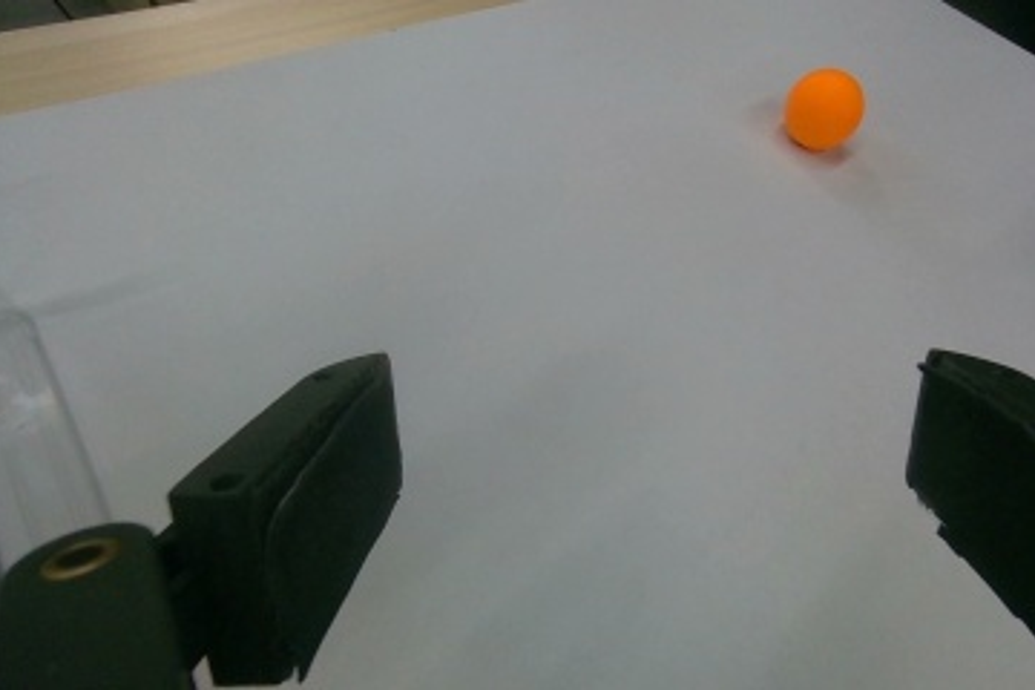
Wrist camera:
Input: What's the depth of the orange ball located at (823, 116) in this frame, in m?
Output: 0.315 m
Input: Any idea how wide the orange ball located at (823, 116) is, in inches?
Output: 1.5 in
